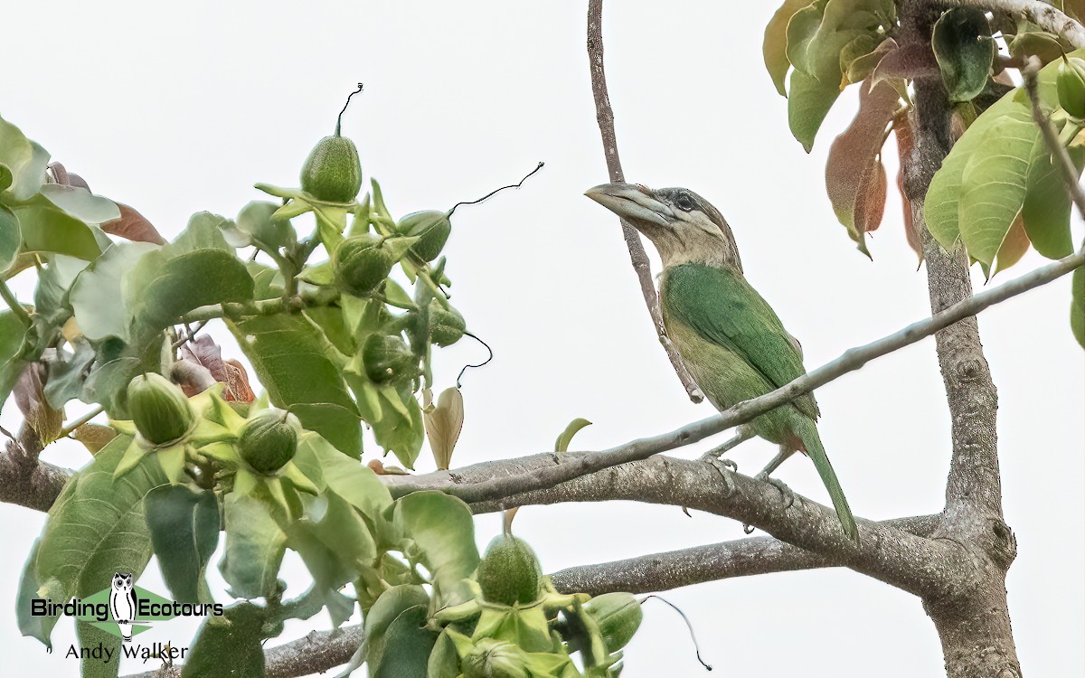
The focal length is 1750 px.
Q: Which one is more distant from the lens: the green barbet near (722, 320) or the tree branch near (706, 564)? Format: JSON
A: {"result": "green barbet"}
